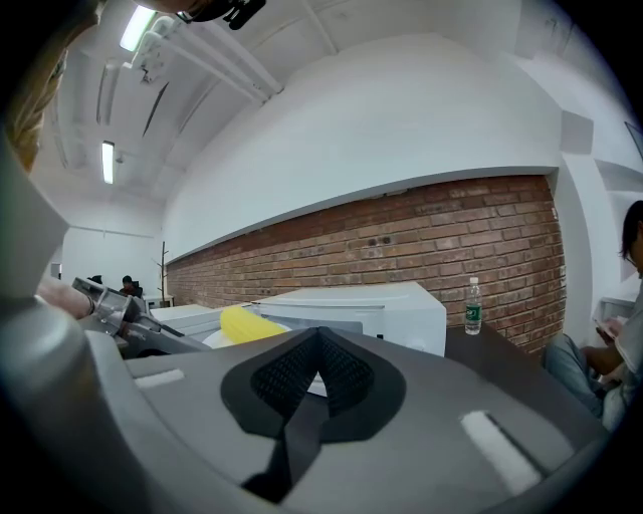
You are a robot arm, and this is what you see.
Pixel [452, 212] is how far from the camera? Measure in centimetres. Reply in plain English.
Along the camera's viewing axis, pixel [452, 212] is 55.9 cm out.
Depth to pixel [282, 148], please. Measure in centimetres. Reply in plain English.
The distance from the camera to pixel [282, 148] is 87.2 cm.
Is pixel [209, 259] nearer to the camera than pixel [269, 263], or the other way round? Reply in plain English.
Looking at pixel [269, 263] and pixel [209, 259], the camera sits closer to pixel [269, 263].
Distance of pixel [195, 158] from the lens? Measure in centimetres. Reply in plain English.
Pixel [195, 158] has a depth from the camera of 182.3 cm.
